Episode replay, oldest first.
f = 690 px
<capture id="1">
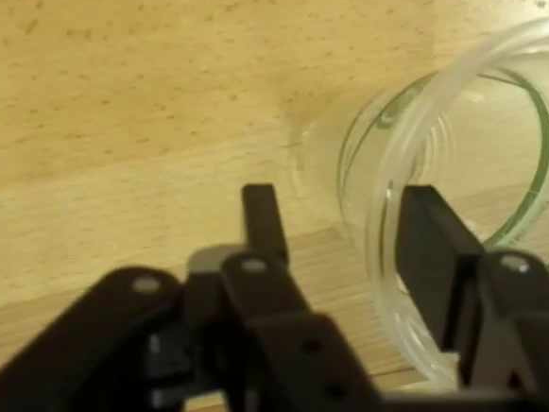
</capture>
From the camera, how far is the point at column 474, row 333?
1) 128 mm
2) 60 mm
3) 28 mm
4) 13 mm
1)
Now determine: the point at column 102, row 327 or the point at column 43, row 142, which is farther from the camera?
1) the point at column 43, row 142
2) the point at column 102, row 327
1)
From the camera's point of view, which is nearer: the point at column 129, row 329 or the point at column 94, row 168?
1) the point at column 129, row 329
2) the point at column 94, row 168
1)
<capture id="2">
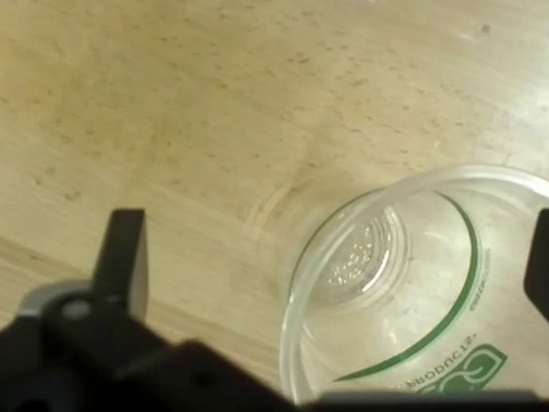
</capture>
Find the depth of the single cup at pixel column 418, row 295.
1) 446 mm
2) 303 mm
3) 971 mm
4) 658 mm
2)
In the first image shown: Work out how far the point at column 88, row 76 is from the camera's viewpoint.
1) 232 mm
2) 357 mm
1)
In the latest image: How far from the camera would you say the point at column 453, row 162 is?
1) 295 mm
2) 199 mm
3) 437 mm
1)
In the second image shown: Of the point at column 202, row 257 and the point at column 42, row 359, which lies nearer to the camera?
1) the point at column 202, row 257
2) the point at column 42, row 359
2)
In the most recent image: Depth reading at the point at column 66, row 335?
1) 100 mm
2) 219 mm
1)
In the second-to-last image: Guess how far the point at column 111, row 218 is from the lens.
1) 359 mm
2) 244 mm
2)
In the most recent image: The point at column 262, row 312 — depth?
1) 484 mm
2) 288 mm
2)
